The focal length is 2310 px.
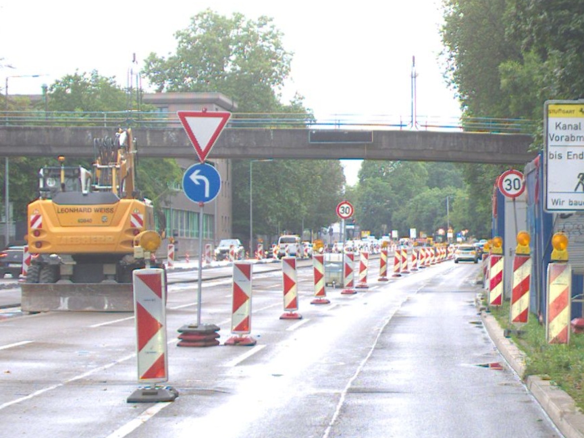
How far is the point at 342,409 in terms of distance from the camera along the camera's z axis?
71.6ft

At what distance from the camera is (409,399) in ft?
75.7

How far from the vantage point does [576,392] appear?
72.9 feet

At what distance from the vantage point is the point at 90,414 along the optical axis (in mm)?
20827

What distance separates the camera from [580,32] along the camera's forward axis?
43.6m

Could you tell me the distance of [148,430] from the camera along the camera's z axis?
749 inches

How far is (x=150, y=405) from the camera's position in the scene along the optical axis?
71.5ft

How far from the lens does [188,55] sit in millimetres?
34333

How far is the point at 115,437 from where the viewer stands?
1830cm
